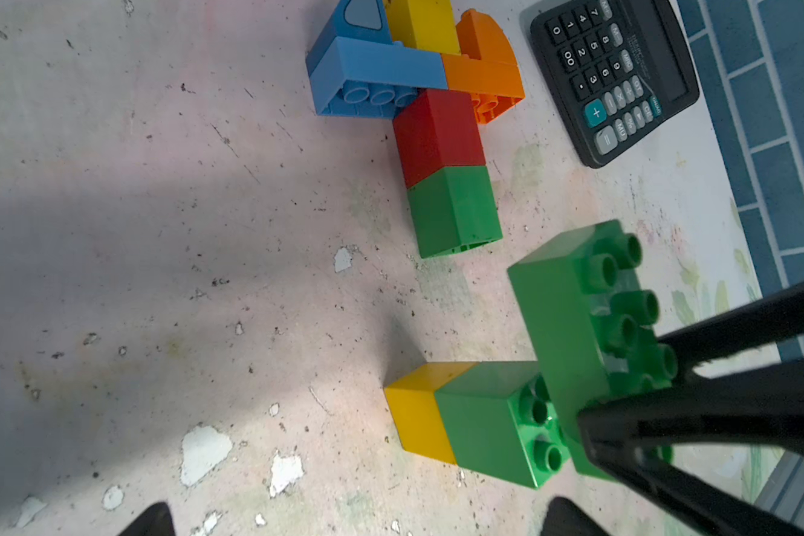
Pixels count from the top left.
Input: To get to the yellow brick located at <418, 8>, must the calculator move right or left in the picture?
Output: left
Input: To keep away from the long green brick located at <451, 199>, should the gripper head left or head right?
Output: left
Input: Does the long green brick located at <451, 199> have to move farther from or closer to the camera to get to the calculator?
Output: farther
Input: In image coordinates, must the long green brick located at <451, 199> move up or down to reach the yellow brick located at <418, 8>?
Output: up
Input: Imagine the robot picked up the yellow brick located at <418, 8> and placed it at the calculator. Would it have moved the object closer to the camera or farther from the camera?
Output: farther
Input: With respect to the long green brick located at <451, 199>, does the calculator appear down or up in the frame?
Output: up
